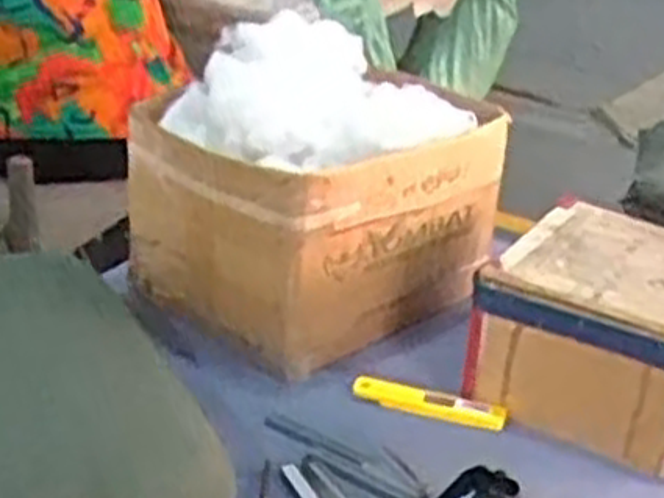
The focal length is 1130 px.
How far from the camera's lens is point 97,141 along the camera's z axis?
2168 millimetres

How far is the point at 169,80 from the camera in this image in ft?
7.155

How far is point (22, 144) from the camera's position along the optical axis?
2060 mm

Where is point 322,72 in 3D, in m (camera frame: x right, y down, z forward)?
(-0.008, -0.163, 1.070)

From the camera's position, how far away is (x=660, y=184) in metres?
2.222

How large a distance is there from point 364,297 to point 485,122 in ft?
0.657

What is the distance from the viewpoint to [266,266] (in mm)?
965

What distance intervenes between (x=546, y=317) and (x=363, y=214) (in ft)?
0.598

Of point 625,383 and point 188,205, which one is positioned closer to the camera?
point 625,383

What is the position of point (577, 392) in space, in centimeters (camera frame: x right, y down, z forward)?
(20.3, 11.9, 92.8)

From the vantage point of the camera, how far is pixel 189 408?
995 mm

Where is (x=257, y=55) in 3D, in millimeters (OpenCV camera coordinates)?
(-68, -175, 1046)

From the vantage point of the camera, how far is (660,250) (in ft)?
3.364

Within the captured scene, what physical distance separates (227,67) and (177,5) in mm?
1208

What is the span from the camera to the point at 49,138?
2.113m

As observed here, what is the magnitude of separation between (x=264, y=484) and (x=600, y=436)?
0.287 m

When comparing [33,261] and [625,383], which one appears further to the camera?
[33,261]

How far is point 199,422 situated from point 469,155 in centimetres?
34.9

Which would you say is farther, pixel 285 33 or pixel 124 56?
pixel 124 56

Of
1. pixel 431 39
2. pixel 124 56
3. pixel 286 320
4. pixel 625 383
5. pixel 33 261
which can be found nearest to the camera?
pixel 625 383

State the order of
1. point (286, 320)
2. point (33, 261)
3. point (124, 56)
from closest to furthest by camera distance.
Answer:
point (286, 320), point (33, 261), point (124, 56)

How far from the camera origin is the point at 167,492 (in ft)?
2.497

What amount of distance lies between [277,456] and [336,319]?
161 millimetres
